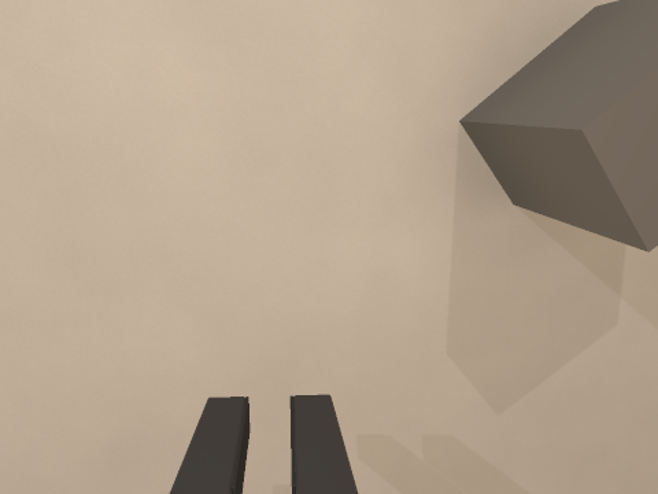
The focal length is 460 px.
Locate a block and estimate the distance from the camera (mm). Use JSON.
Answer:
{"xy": [620, 120], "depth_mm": 100}

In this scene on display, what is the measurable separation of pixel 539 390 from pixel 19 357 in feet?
0.622

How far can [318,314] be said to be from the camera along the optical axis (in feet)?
0.518

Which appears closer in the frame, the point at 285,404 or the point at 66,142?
the point at 66,142

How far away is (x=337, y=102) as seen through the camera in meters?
0.138

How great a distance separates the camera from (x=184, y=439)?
0.161 m

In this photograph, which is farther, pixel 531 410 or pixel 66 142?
pixel 531 410

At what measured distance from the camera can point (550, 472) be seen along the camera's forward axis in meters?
0.203

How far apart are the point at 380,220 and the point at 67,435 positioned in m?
0.129

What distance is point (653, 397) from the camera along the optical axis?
202 millimetres

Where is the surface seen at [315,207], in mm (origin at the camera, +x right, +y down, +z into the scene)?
(-4, -13, 146)

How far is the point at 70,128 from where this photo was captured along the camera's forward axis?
124mm

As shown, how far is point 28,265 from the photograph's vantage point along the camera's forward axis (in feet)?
0.435

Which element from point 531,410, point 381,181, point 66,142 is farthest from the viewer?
point 531,410

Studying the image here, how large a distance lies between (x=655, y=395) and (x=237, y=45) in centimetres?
21.5

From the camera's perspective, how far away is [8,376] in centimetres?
14.1

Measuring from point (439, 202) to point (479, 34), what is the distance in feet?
0.169

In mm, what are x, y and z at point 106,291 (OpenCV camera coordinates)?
(-70, 14, 140)
